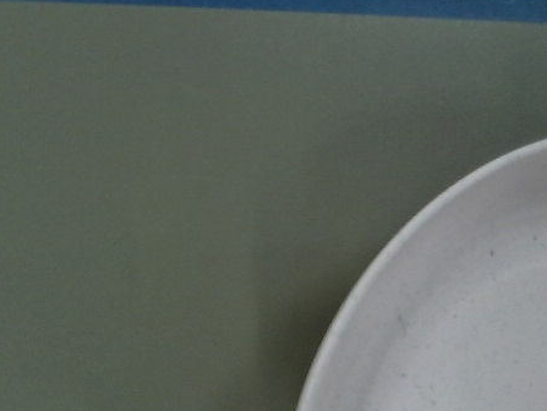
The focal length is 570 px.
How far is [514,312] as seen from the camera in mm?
187

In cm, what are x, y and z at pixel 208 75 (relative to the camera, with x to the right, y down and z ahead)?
(-2.1, -4.2, 18.5)

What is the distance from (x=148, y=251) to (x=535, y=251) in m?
0.125

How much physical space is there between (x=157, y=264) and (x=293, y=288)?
44 millimetres

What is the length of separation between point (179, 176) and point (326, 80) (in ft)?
0.192

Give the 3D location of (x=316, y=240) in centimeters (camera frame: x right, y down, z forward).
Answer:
(1.4, 1.2, 18.8)

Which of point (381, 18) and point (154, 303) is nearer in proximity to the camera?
point (154, 303)

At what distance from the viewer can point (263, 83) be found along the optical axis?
18.8cm

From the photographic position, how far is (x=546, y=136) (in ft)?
0.679

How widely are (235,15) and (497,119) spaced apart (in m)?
0.096

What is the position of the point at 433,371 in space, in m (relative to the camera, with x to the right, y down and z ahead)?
(0.050, 0.052, 0.178)

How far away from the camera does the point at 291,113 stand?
18.9 centimetres

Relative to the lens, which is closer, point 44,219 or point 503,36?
point 44,219

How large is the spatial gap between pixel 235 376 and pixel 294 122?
8.4 centimetres

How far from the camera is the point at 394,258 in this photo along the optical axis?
0.165 m

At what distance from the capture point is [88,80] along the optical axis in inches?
6.96

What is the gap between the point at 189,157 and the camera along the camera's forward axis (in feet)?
0.594

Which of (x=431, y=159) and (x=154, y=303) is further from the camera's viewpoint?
(x=431, y=159)

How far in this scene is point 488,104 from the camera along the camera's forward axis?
20.4cm

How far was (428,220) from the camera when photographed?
0.548 feet
